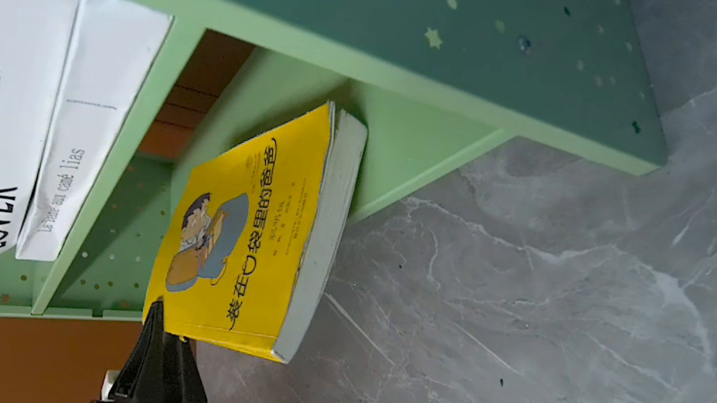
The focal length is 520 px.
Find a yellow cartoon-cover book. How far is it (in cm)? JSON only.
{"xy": [225, 272], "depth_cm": 36.3}
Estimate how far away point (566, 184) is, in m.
0.339
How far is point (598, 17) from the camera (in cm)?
28.5
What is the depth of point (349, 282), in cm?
53.0
